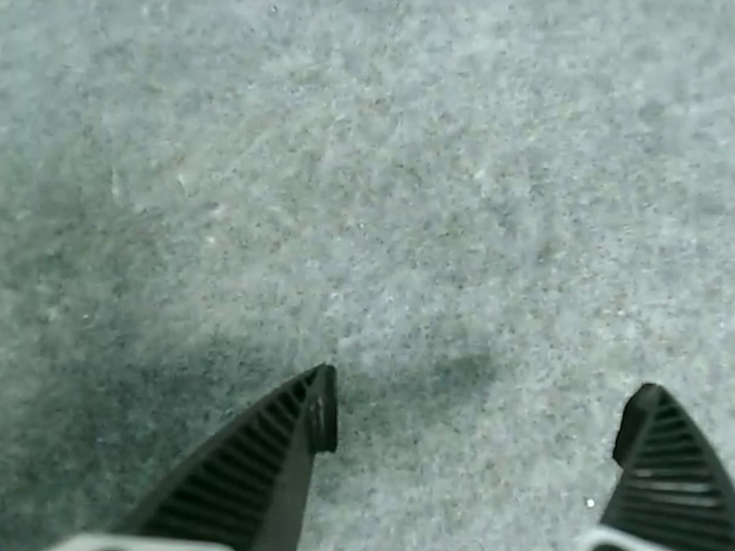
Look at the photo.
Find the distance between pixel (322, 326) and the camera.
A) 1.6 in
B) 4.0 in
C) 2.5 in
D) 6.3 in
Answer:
D) 6.3 in
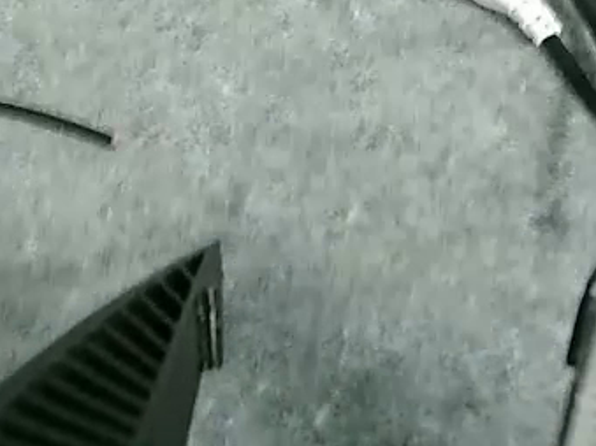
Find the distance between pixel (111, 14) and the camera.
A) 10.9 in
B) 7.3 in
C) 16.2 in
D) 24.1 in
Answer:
A) 10.9 in
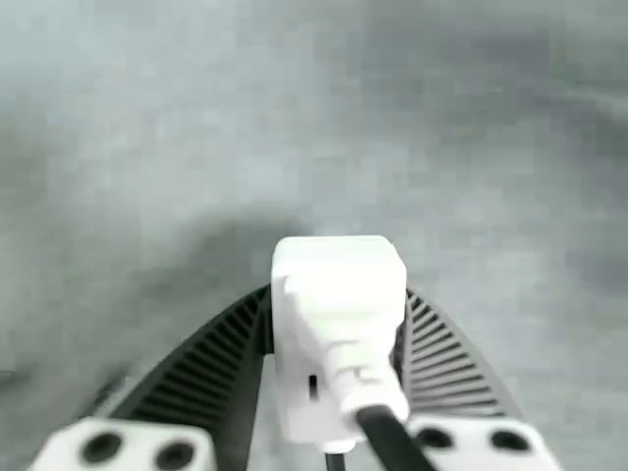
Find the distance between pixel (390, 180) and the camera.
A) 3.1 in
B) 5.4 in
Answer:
B) 5.4 in
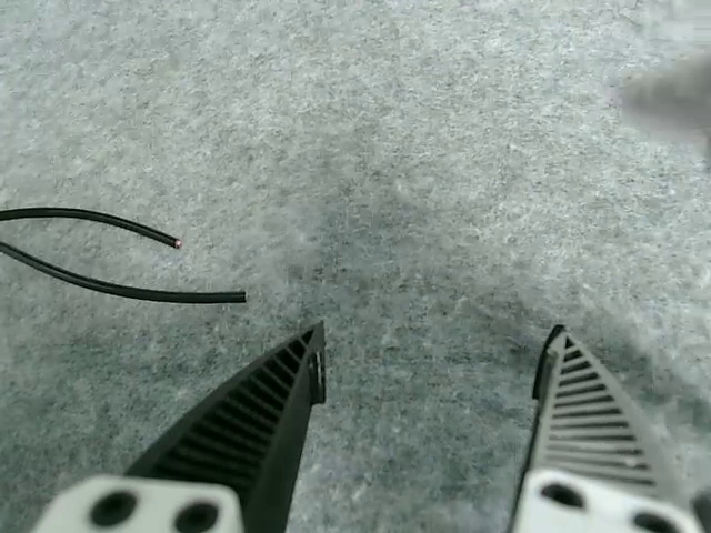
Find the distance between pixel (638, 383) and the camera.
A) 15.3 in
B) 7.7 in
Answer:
B) 7.7 in
